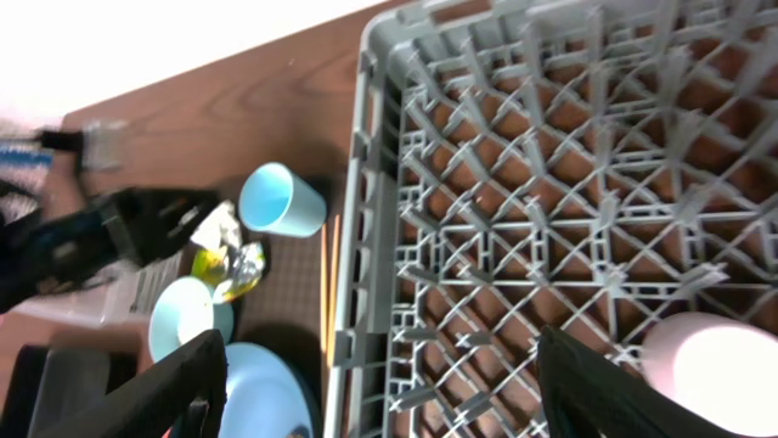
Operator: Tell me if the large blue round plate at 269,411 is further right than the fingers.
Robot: no
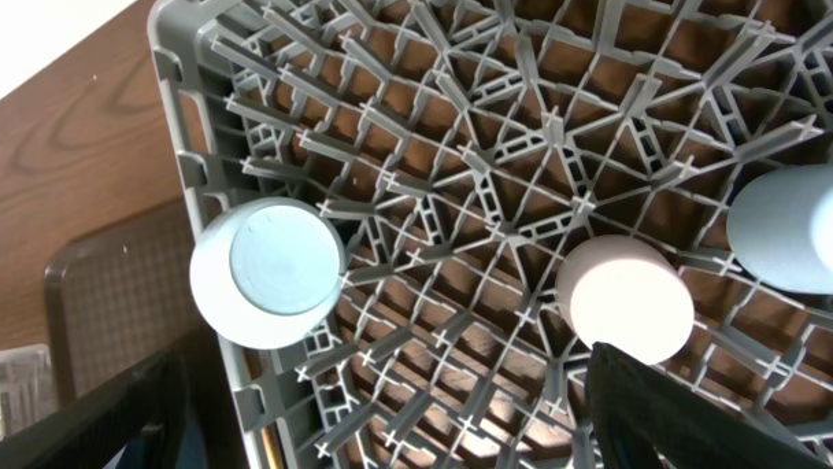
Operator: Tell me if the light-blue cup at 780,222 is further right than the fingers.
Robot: yes
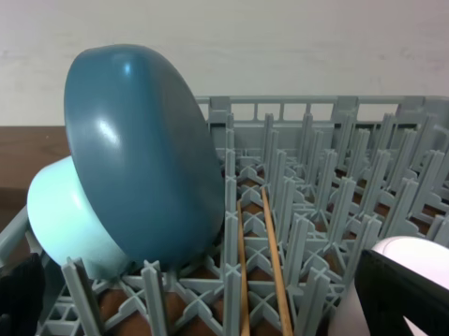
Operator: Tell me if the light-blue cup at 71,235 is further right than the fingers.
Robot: no
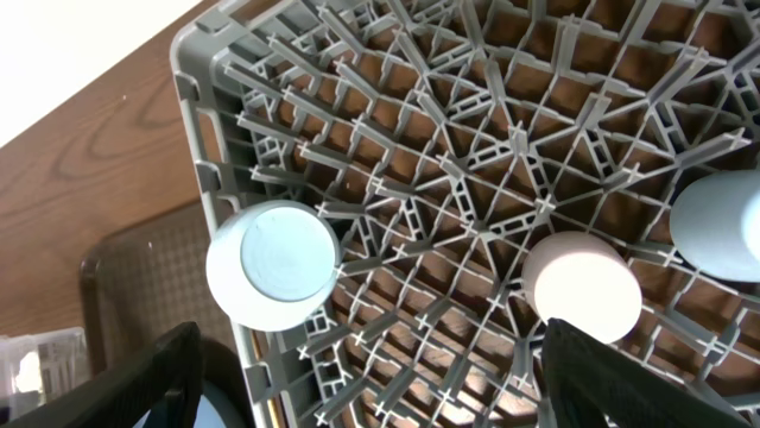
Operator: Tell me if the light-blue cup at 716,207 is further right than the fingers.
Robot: yes
